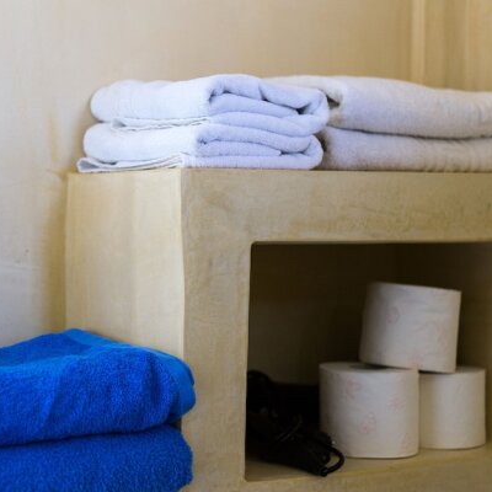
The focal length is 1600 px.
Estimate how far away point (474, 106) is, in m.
1.73
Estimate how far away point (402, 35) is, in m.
1.98
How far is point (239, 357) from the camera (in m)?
1.56
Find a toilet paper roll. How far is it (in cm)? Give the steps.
Position in the image: (410, 327)
Endpoints: (363, 320), (456, 333)
Apparent size = √((456 - 363)² + (333 - 320)²) = 94 px
Physical size ≈ 10.2 cm
Distance = focal length · physical size / apparent size = 1600 · 10.2 / 94 = 173.6 cm
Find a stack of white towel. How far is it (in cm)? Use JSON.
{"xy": [426, 127], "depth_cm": 169.9}
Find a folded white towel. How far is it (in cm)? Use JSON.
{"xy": [424, 110], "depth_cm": 169.2}
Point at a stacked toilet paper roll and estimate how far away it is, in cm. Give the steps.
Position in the image: (405, 379)
Endpoints: (384, 456), (429, 287)
Apparent size = √((429 - 384)² + (456 - 287)²) = 175 px
Physical size ≈ 19.0 cm
Distance = focal length · physical size / apparent size = 1600 · 19.0 / 175 = 173.7 cm
